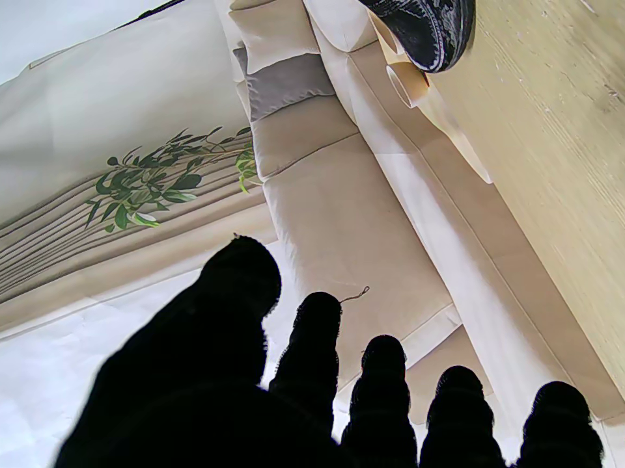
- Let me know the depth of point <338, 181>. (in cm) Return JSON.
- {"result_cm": 59.5}
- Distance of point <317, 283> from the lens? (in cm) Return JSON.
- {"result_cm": 52.9}
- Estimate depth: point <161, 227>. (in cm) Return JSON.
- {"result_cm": 62.2}
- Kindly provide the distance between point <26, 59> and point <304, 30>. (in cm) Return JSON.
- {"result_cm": 86.2}
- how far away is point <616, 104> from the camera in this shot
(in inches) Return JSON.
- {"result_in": 7.6}
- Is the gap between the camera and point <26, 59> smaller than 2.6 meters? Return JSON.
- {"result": true}
